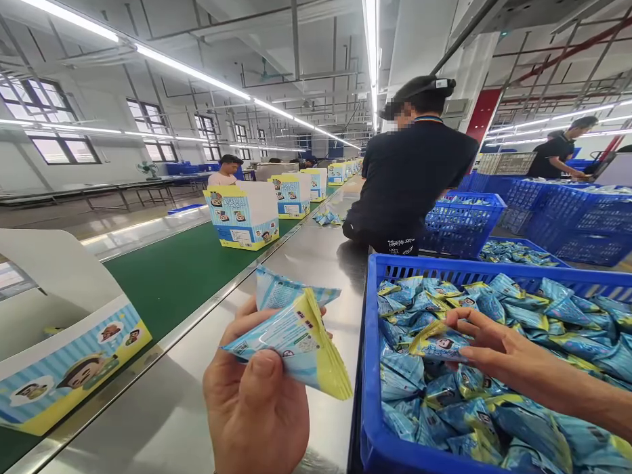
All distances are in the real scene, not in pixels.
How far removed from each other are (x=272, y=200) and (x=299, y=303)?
850 millimetres

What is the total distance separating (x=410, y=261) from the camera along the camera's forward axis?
1.893ft

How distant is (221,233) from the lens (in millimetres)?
932

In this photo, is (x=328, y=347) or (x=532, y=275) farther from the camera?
(x=532, y=275)

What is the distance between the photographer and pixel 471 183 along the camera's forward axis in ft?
11.24

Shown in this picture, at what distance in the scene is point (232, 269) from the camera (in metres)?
0.96

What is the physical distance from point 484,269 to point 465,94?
84.00 inches

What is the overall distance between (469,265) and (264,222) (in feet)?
2.40

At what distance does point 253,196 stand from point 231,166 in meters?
1.63

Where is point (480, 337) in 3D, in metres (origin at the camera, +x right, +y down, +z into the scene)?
(0.209, 0.171, 0.282)

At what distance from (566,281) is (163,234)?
1627 millimetres

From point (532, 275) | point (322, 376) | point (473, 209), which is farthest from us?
point (473, 209)

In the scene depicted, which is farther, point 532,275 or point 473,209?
point 473,209

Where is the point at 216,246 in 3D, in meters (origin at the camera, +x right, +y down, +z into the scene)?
(-0.530, 0.066, 1.089)

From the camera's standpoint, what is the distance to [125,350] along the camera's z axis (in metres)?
0.42

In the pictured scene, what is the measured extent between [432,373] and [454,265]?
0.32 m

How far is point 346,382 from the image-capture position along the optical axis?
0.375ft

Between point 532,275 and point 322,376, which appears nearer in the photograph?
point 322,376

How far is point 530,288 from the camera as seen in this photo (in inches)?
21.53

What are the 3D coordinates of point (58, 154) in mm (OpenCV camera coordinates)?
(-5364, -2263, 4104)

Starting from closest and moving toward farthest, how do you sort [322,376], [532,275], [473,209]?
1. [322,376]
2. [532,275]
3. [473,209]

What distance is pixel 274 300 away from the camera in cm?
16.5

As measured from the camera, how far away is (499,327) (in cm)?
26.6
